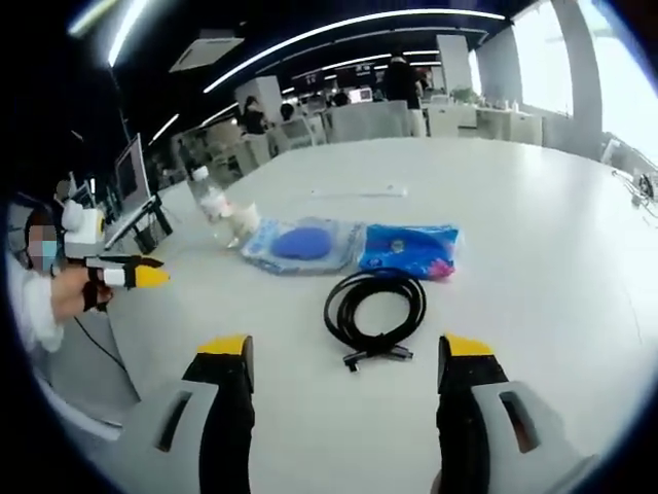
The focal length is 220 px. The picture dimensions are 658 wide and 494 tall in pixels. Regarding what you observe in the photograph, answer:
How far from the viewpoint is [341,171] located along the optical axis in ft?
2.13

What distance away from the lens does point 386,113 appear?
104.5cm

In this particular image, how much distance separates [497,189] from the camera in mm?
391

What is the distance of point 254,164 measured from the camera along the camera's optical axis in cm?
395.5

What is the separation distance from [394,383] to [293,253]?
24.2cm

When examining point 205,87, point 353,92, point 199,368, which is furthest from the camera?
point 205,87

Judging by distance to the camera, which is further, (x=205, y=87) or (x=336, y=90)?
(x=205, y=87)

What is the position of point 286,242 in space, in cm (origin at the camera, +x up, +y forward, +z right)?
(-0.3, 36.9, -9.5)

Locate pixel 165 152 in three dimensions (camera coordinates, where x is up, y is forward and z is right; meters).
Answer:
(2.085, 3.585, -4.204)

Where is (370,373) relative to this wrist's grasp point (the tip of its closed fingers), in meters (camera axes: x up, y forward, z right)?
(-0.072, 0.053, 0.017)

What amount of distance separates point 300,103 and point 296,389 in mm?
4016

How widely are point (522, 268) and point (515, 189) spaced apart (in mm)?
269

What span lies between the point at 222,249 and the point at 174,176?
540.2 cm

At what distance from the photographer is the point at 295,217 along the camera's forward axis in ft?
1.52

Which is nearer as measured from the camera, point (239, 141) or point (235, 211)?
point (235, 211)

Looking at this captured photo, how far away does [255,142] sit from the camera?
3368 millimetres

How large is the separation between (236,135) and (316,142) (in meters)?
2.62

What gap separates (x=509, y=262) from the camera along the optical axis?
236 millimetres

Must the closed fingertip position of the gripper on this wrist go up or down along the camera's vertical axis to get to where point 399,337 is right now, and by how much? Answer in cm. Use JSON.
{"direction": "down", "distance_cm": 3.7}

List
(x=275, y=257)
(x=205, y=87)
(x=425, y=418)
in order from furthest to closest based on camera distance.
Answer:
(x=205, y=87)
(x=275, y=257)
(x=425, y=418)

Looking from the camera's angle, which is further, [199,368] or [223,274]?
[223,274]

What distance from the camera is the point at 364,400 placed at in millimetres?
158

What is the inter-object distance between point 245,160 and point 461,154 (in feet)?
14.21

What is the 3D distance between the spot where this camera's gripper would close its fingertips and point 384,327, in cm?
10.5

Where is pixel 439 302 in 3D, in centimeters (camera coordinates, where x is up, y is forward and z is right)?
(-7.1, 22.7, 11.3)

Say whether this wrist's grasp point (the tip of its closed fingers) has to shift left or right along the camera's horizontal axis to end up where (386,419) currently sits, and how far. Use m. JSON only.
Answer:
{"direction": "right", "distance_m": 0.027}

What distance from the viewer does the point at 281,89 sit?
3.97 metres
